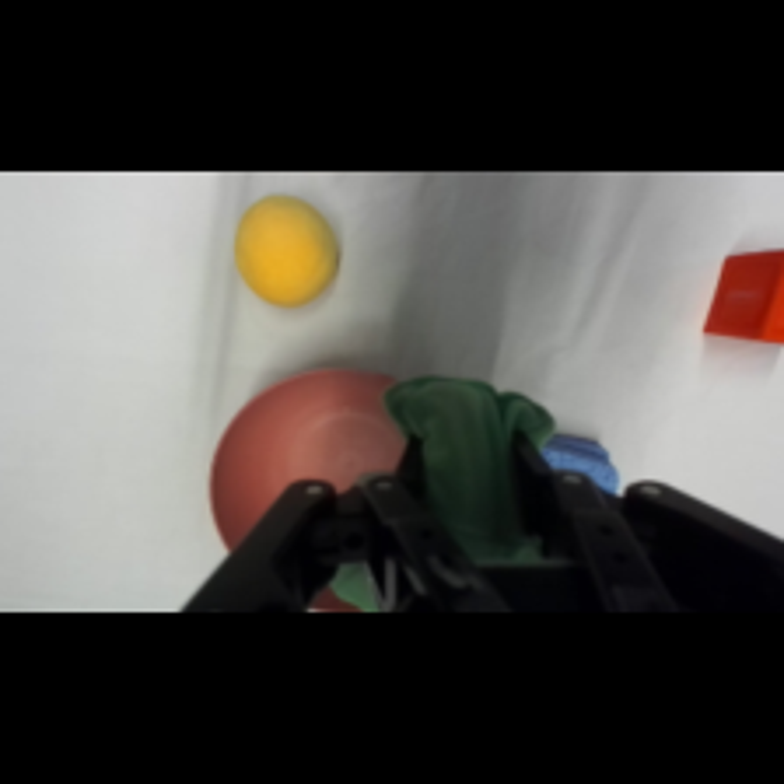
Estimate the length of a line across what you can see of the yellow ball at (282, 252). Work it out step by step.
True span ≈ 6.1 cm
Endpoints: (236, 252), (337, 252)
Apparent span = 337 − 236 = 101 px
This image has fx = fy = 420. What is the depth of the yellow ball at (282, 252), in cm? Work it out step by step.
Depth = focal length × true span / apparent span = 420 × 6.1 / 101 = 25.4 cm
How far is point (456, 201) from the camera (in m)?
0.30
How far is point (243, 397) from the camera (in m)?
0.33
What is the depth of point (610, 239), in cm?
30.5
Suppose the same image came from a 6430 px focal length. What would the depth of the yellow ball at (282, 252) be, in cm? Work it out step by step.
Depth = focal length × true span / apparent span = 6430 × 6.1 / 101 = 388.3 cm
